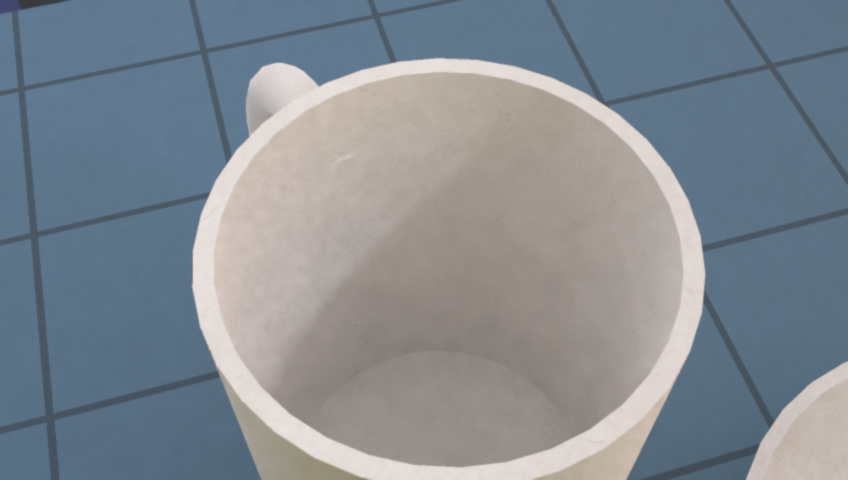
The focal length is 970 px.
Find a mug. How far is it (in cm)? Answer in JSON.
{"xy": [444, 277], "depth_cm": 21.2}
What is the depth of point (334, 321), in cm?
21.0
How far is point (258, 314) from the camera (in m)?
0.172
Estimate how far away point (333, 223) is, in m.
0.182
